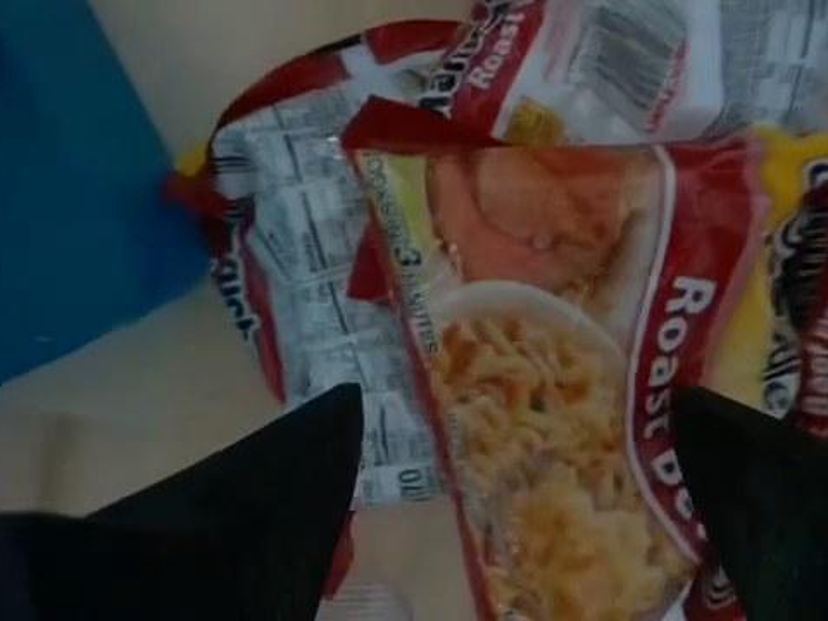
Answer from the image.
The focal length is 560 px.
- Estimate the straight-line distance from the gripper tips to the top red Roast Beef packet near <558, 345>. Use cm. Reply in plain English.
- Distance from the claw tips to the top red Roast Beef packet near <558, 345> is estimated at 1.5cm.
